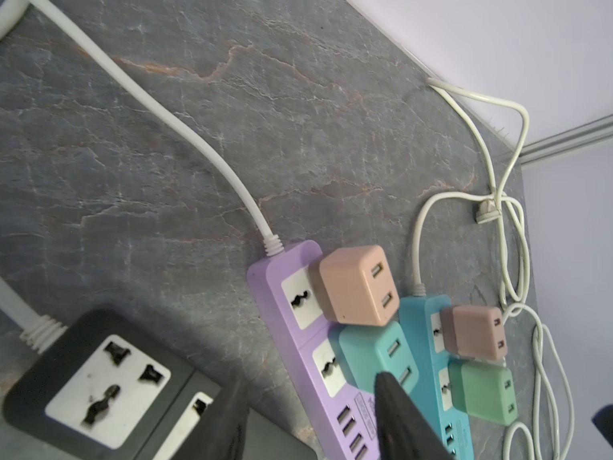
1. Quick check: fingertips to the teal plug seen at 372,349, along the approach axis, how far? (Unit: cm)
5.0 centimetres
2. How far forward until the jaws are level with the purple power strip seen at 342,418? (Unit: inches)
2.1 inches
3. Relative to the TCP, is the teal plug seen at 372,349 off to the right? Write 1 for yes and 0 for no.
1
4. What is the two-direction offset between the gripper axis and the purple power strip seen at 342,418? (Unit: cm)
right: 2.7 centimetres / down: 10.3 centimetres
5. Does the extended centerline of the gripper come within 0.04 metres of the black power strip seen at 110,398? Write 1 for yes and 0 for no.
0
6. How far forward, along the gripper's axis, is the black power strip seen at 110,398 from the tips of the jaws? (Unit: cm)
1.7 centimetres
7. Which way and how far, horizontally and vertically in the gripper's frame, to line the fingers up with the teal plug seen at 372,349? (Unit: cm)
right: 3.9 centimetres / down: 3.7 centimetres
